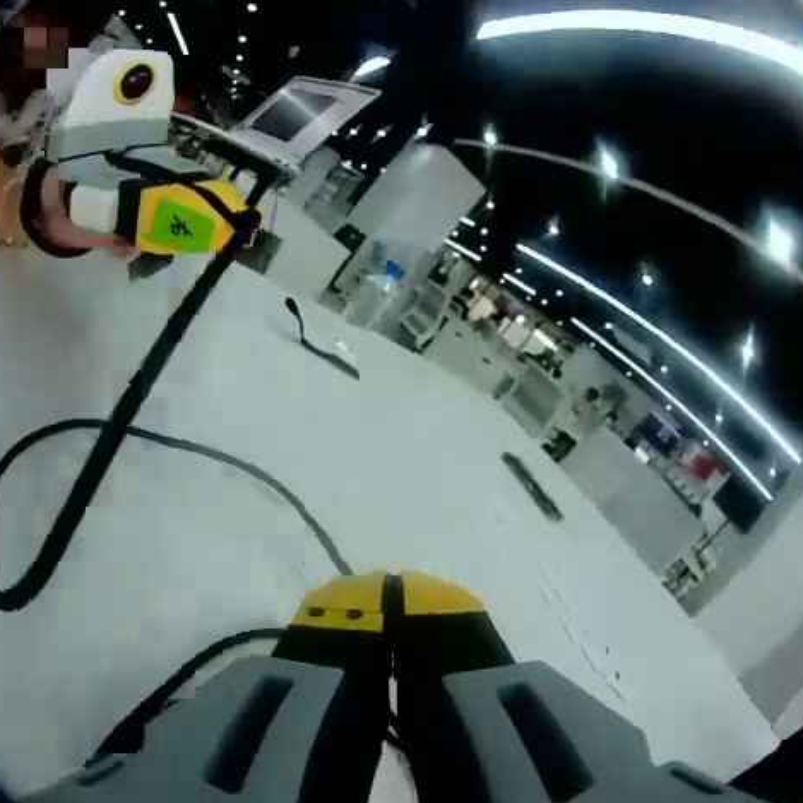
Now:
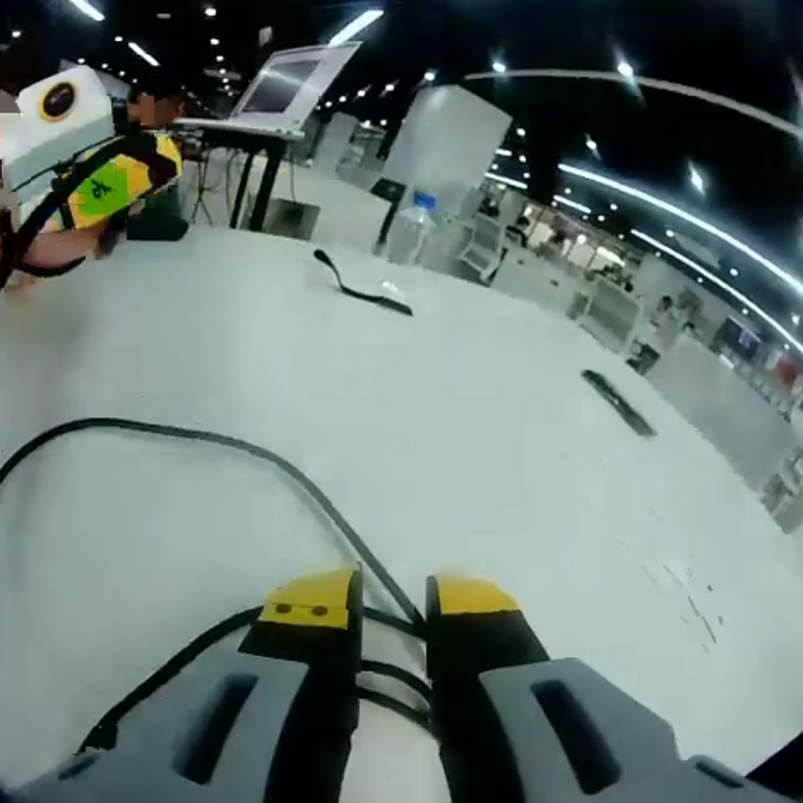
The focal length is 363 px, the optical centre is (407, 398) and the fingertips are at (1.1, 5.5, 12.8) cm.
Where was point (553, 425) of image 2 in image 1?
[475, 497]
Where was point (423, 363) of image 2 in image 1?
[366, 426]
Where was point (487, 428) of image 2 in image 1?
[417, 493]
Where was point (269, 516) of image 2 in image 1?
[261, 543]
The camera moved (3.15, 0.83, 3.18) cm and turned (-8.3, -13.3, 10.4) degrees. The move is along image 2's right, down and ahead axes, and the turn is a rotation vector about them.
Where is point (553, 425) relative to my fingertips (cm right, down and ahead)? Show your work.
Match in image 1: (475, 497)
Lens distortion: too large to triangulate
Depth ≈ 33.7 cm
Right of the camera ≈ 14.5 cm
Down from the camera ≈ 2.7 cm
Offset = (right, down, depth) - fingertips = (14.5, 2.7, 33.7) - (1.1, 5.5, 12.8) = (13.4, -2.8, 20.9) cm
Would the fingertips close on that exact spot? no
